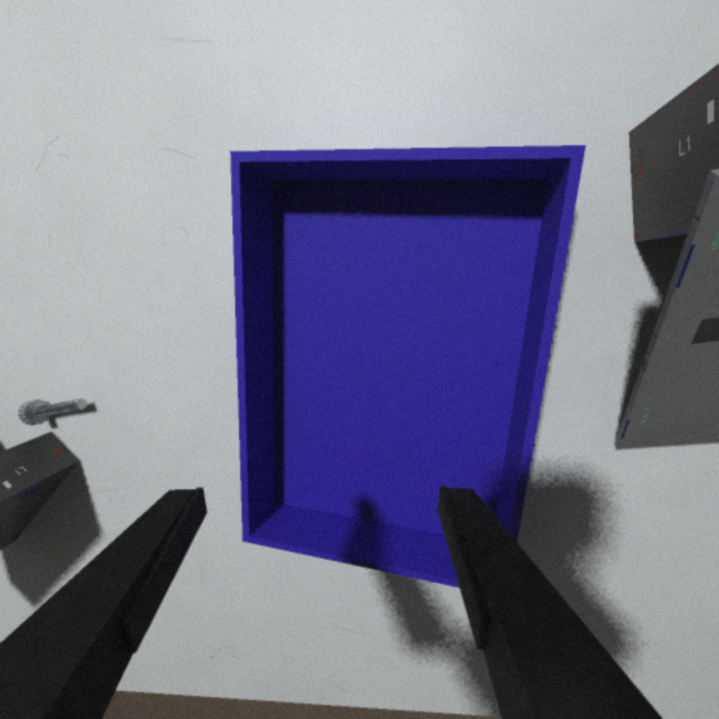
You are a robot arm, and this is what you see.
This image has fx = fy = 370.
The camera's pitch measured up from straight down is 18 degrees.
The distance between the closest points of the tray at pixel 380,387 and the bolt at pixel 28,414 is 14.3 centimeters.
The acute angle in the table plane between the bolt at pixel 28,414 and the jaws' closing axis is 13 degrees.
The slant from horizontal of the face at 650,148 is 90 degrees.
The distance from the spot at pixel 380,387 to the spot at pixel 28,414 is 26.5 centimeters.
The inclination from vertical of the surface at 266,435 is 0 degrees.
